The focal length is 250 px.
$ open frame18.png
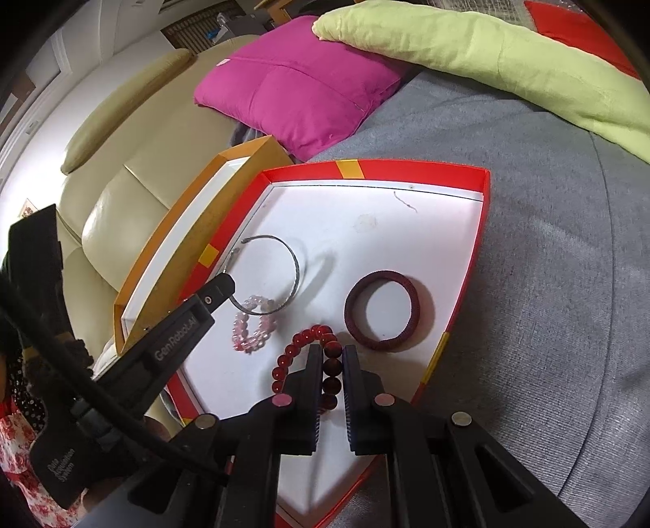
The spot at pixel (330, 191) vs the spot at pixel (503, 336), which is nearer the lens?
the spot at pixel (503, 336)
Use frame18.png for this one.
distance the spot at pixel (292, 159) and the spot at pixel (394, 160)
20.9 centimetres
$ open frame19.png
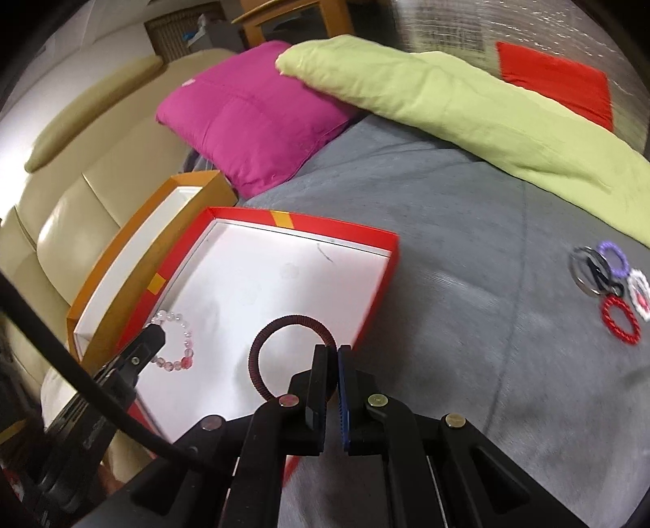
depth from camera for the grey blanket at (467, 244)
21.3 centimetres
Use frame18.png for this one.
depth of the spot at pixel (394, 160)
17.3 centimetres
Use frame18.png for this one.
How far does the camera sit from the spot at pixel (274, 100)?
29.3 centimetres
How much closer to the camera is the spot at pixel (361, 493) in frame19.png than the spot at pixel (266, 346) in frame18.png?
6.2 centimetres
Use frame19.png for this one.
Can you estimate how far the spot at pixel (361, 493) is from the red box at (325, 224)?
22.1 centimetres
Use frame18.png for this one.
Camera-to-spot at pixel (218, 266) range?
28.2 centimetres
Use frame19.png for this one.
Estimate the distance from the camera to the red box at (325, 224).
22.3 centimetres
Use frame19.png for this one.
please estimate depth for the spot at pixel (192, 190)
35.9 centimetres
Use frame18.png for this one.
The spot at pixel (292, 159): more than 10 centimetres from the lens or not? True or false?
true
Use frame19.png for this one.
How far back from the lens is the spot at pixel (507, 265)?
19.0 centimetres
